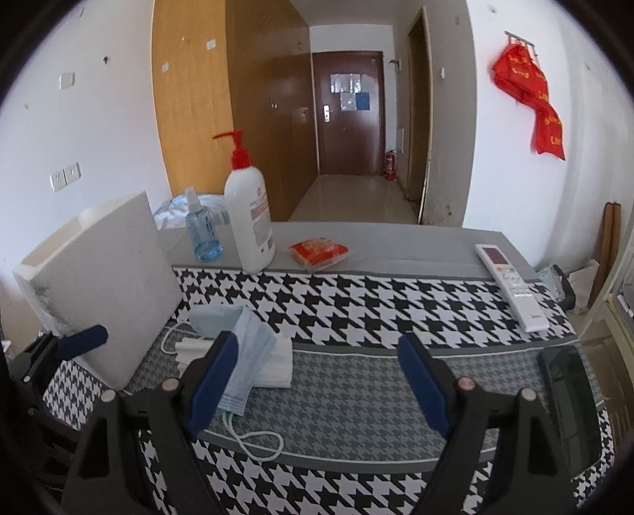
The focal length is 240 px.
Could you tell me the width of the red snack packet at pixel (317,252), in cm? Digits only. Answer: 7.2
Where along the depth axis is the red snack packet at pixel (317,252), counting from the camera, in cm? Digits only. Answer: 33.4
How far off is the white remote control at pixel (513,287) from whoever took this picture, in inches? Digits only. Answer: 9.7
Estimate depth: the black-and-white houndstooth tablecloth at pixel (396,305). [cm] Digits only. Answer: 27.4
